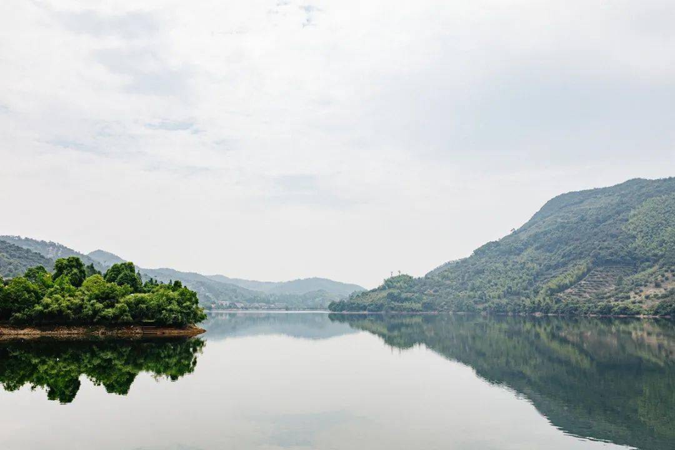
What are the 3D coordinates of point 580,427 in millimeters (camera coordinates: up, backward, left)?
(-11641, -29234, -14016)

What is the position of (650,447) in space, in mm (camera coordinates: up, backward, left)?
(-11083, -25328, -15635)

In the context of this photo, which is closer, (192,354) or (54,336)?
(192,354)

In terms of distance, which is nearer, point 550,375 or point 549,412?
point 549,412

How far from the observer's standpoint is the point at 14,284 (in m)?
75.2

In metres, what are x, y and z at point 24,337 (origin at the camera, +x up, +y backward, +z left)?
(-16.33, -73.50, 45.28)

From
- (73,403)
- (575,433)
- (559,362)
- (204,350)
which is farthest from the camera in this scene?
(204,350)

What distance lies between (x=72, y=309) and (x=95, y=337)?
604 centimetres

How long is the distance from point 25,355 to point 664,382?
61.3 metres

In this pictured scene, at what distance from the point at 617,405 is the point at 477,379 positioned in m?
13.8

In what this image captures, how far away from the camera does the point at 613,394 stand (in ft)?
124

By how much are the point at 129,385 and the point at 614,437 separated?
33.2 meters

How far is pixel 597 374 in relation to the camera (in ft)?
155

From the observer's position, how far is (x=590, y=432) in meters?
28.0

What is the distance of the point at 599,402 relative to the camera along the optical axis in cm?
3525

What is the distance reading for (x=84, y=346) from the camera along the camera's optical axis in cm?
6456

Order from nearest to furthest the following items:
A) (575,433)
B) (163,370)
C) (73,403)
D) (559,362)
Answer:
(575,433) → (73,403) → (163,370) → (559,362)

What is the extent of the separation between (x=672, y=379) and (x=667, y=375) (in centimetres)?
250

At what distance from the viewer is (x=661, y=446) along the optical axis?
25.4 m

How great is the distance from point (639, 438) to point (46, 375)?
43067 millimetres

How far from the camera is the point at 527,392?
3991cm

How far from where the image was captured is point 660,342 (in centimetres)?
7394
